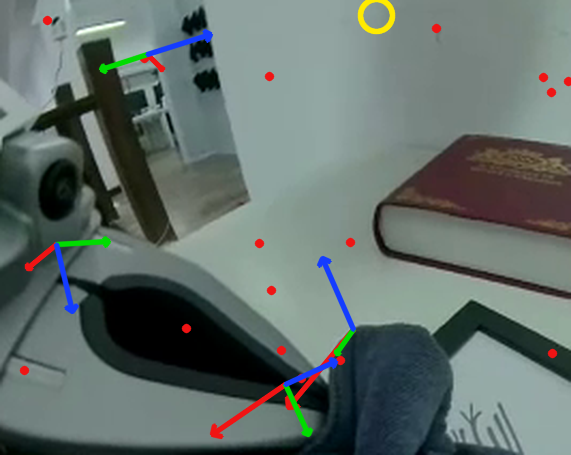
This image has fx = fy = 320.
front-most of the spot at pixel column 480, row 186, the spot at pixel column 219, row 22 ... the spot at pixel column 480, row 186
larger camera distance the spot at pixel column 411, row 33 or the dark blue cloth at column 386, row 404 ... the spot at pixel column 411, row 33
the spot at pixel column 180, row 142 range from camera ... 465.1 cm
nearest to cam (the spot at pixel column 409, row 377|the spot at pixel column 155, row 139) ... the spot at pixel column 409, row 377
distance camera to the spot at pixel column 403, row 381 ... 9.2 cm
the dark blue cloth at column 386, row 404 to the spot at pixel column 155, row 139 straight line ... 576.8 cm
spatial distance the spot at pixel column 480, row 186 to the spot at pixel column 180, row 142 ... 485.1 cm
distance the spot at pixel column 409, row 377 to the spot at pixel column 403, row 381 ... 0.3 cm
